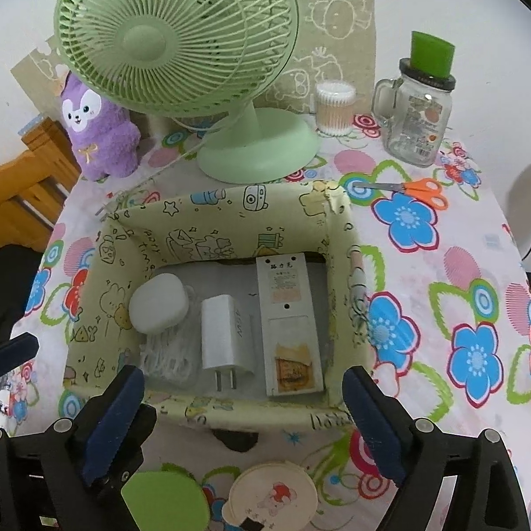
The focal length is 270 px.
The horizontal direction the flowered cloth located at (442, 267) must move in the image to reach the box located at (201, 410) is left.
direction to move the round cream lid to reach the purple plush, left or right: left
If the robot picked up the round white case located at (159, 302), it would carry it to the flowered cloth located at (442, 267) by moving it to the right in the frame.
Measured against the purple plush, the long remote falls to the right in the image.
